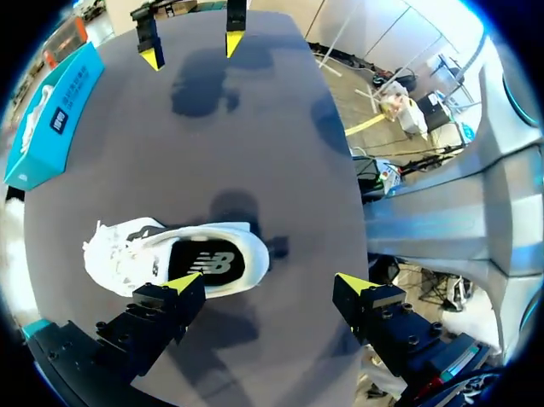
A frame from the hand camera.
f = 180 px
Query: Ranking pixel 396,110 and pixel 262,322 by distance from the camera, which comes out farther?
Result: Pixel 396,110 is more distant.
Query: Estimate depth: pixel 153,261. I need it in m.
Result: It's 0.154 m away.
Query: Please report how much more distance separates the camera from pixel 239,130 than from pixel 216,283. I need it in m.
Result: It's 0.105 m farther away.
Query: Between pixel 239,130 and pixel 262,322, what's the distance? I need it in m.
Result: About 0.324 m, straight-line.
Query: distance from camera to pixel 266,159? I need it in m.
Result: 0.290 m, roughly.
